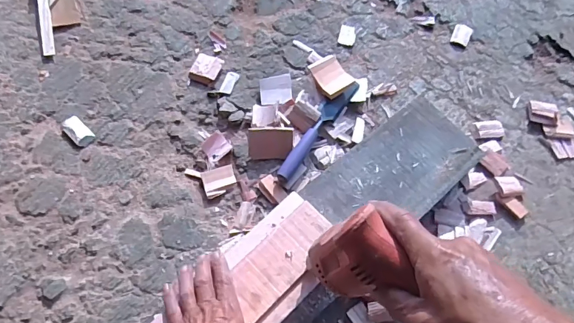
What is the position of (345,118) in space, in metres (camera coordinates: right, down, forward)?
(0.101, -0.076, 0.779)

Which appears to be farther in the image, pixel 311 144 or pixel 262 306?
pixel 311 144

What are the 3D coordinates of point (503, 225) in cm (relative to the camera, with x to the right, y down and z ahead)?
(35.6, 10.6, 72.7)

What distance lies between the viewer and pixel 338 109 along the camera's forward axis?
772 millimetres

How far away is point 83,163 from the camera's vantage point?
2.371 feet

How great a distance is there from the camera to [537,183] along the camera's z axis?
30.16 inches

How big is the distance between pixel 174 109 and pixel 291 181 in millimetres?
254

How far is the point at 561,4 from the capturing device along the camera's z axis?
0.937 meters

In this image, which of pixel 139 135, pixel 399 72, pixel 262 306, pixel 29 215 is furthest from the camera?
pixel 399 72

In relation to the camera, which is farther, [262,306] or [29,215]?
[29,215]

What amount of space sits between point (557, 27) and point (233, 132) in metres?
0.689

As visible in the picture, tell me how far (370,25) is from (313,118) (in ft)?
0.878

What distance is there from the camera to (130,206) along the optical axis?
70.3cm

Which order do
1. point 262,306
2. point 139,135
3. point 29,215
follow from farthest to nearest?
point 139,135 > point 29,215 > point 262,306

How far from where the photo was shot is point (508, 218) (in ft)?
2.388

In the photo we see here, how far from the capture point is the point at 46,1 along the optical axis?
0.834 m

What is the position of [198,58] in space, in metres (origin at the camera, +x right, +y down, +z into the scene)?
(-0.168, -0.194, 0.821)

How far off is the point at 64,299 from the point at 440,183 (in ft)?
1.965

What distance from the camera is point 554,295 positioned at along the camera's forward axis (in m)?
0.681

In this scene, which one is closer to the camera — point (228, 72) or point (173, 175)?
point (173, 175)

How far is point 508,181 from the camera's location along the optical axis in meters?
0.745

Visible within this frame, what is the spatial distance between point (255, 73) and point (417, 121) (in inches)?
12.14

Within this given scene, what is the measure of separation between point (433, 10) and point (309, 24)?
10.12 inches
